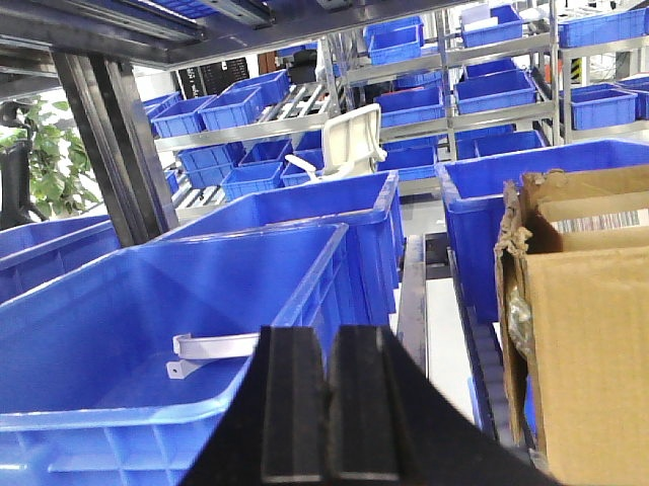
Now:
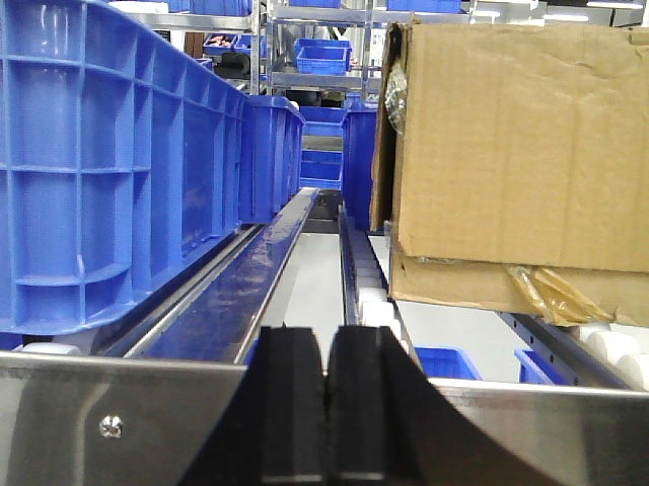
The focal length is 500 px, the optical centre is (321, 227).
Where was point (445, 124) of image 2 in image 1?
[582, 355]
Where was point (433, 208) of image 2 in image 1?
[583, 438]
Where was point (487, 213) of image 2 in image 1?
[645, 438]
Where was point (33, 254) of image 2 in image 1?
out of view
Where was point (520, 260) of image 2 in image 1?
out of view
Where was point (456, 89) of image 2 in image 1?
[589, 320]
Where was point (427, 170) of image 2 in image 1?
[570, 402]
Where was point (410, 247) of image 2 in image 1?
[563, 477]
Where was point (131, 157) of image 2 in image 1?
hidden
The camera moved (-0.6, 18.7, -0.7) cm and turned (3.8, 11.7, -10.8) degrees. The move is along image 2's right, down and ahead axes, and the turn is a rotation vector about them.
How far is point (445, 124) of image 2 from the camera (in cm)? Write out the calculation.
In image 1: (582, 355)
Lens distortion: small
Without the rotation = (582, 355) rotated by (-3.8, -11.7, 10.8) degrees = (438, 415)
Shift in y = 415 - 124 = 291 px
Pixels from centre = 415 - 227 = 188 px
Depth = (focal length * move down - pixels from centre * move ahead) / shift = (500 * 18.7 - 188 * (-0.7)) / 291 = (9350 - (-131.6)) / 291 = 9481.6 / 291 = 32.6 cm
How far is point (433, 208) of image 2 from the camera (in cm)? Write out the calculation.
In image 1: (583, 438)
Lens distortion: small
Without the rotation = (583, 438) rotated by (-3.8, -11.7, 10.8) degrees = (427, 496)
Shift in y = 496 - 208 = 288 px
Pixels from centre = 496 - 227 = 269 px
Depth = (focal length * move down - pixels from centre * move ahead) / shift = (500 * 18.7 - 269 * (-0.7)) / 288 = (9350 - (-188.3)) / 288 = 9538.3 / 288 = 33.1 cm
